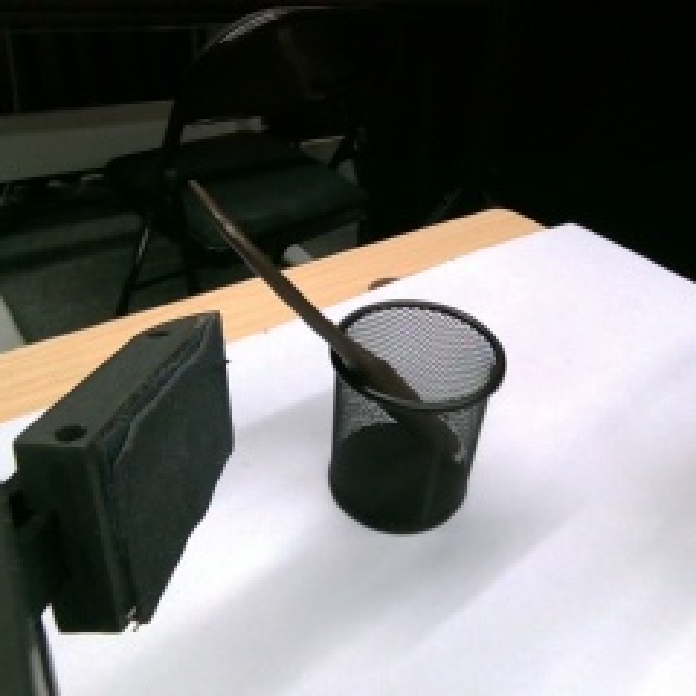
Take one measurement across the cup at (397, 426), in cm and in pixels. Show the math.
True size ~ 12.8 cm
Edge pixels: (368, 526), (434, 306)
Size in the image = sqrt((434 - 368)**2 + (526 - 306)**2) = 230 px
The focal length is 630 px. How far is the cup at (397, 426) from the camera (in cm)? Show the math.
Depth = focal length * true size / size in the image = 630 * 12.8 / 230 = 35.1 cm
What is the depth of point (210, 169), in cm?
122.2
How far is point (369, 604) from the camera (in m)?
0.315
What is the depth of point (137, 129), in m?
1.571
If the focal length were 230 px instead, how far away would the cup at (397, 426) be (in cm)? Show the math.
Depth = focal length * true size / size in the image = 230 * 12.8 / 230 = 12.8 cm
